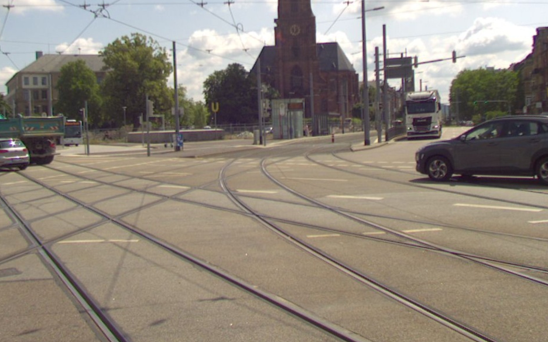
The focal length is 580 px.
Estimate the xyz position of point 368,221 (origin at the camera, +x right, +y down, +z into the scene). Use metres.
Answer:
(1.53, 0.80, 9.80)

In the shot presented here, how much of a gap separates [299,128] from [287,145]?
7.52 feet

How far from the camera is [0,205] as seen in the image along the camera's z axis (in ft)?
47.6

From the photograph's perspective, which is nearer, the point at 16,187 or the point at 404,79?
the point at 16,187

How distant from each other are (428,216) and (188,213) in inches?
178

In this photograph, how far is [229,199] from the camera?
1393cm

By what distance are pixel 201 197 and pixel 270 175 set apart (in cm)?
791

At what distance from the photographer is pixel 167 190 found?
17249 millimetres

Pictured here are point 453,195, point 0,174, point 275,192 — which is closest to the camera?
point 453,195

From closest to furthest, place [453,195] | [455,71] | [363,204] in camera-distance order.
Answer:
[363,204] → [453,195] → [455,71]

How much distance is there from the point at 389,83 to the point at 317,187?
96.6ft

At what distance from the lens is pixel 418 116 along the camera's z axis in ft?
161

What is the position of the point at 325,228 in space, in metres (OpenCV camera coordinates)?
(0.79, 0.86, 9.18)

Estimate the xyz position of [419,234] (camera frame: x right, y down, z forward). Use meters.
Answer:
(2.04, 0.87, 8.54)

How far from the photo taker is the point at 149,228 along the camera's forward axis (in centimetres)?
960

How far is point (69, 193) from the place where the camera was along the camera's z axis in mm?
17191

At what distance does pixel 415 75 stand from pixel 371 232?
119ft

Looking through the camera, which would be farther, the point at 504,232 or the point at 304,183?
the point at 304,183

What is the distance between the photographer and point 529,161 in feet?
44.2

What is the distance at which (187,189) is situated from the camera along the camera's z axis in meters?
17.2

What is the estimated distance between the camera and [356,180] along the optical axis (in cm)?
1868

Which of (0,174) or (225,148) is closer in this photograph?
(0,174)

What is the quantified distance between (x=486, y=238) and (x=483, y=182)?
6.71 m
